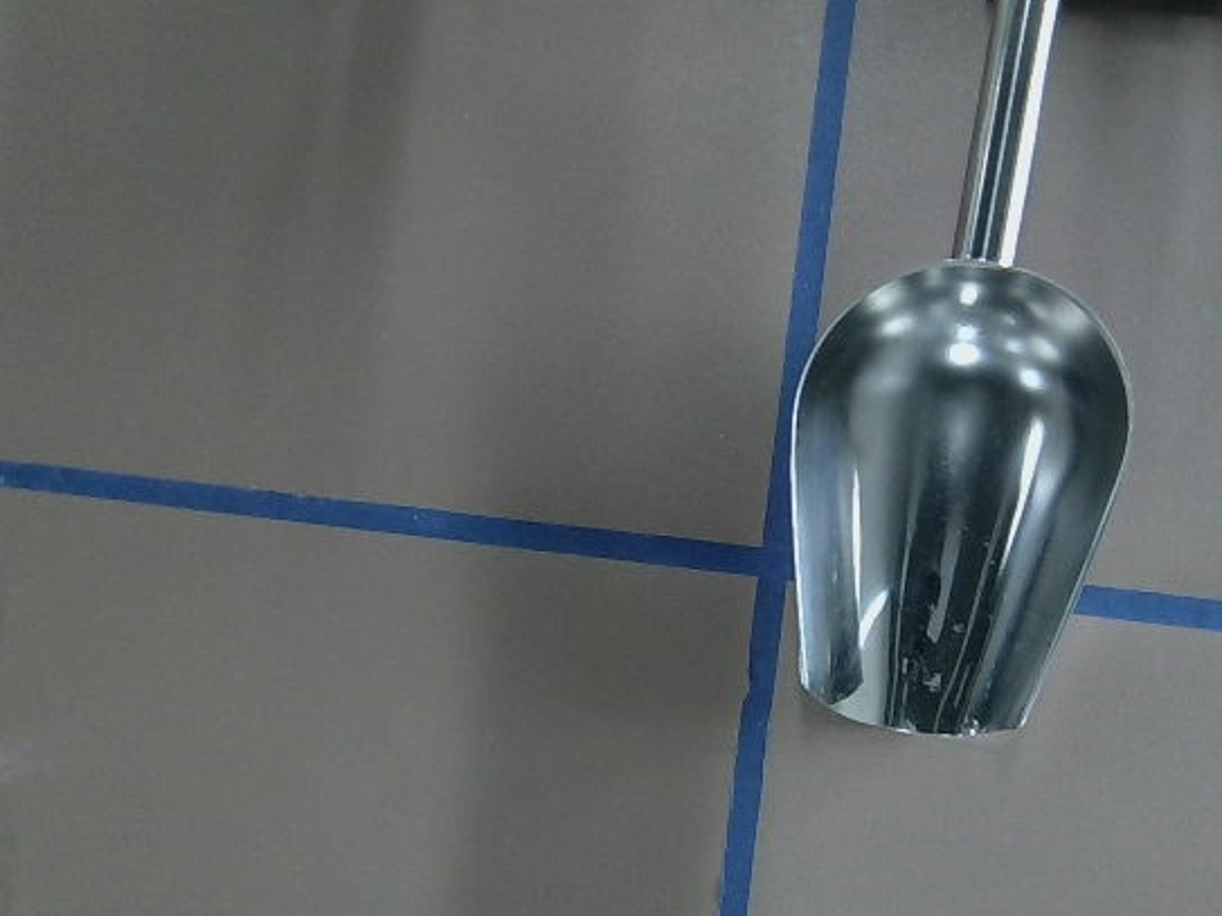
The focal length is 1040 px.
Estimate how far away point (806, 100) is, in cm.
35.6
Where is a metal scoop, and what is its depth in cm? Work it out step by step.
Location: (957, 525)
Edges: (809, 360), (1119, 360)
Size in the image = 1119 - 809 = 310 px
Actual size ≈ 8.9 cm
Distance = focal length * actual size / size in the image = 1040 * 8.9 / 310 = 29.9 cm
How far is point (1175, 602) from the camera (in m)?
0.34
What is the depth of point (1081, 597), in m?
0.34
